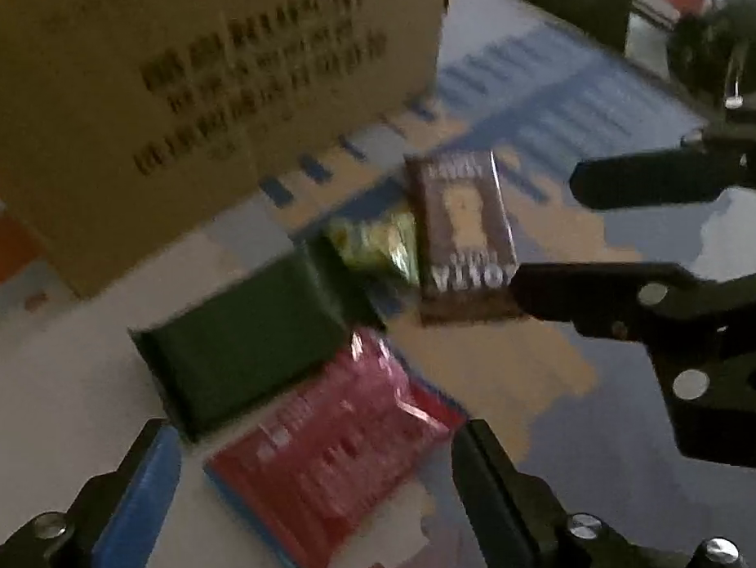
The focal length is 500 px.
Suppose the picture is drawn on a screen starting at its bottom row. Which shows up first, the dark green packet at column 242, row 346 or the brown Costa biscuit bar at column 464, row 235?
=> the dark green packet
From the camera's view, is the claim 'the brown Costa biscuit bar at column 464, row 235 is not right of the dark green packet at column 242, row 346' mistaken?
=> yes
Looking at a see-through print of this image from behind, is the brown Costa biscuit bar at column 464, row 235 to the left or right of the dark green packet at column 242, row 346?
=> left
